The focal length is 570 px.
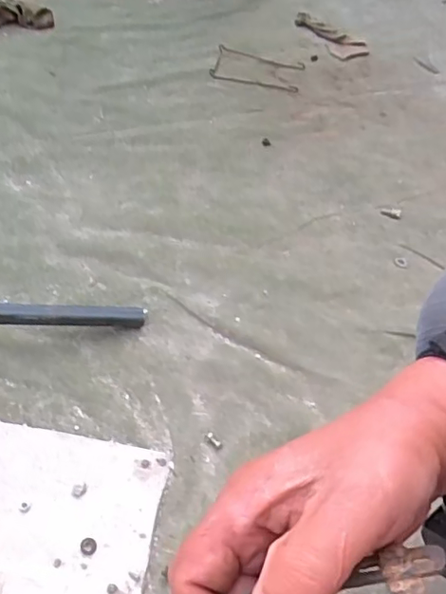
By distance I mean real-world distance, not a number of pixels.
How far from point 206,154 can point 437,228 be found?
1.259ft

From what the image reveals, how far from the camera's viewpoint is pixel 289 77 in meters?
1.159

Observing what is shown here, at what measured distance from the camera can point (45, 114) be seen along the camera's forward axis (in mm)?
1007

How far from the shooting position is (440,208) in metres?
0.931

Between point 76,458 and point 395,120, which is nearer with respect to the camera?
point 76,458

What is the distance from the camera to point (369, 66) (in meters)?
1.194

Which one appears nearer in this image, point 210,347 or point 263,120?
point 210,347

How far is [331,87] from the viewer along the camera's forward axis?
115.5cm

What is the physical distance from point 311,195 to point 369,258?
6.13 inches

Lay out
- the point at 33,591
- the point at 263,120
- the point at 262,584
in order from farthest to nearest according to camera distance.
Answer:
the point at 263,120 > the point at 33,591 > the point at 262,584

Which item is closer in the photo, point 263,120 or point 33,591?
point 33,591

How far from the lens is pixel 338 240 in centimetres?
86.2

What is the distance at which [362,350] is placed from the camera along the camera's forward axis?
73.1 cm

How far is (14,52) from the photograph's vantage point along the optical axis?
112.0cm

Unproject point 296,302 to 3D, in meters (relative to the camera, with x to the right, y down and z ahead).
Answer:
(0.099, 0.008, 0.775)

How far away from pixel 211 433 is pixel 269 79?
0.786m

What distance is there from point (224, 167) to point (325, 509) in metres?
0.799

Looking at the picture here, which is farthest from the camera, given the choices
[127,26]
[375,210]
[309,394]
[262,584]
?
[127,26]

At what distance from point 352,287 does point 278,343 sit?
0.151 metres

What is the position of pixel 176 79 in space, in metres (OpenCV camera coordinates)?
(-0.090, -0.419, 1.125)

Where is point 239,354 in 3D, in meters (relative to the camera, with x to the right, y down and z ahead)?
(0.021, 0.073, 0.714)

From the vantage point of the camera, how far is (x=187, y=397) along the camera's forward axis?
2.209ft

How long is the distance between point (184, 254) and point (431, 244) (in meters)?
0.371
